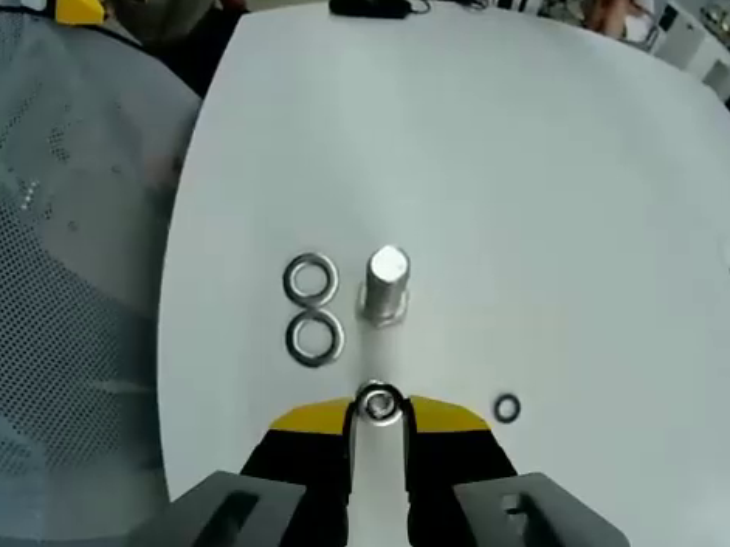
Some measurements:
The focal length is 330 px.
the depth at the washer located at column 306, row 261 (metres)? 0.215 metres
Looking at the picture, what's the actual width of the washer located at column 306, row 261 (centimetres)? 3.7 centimetres
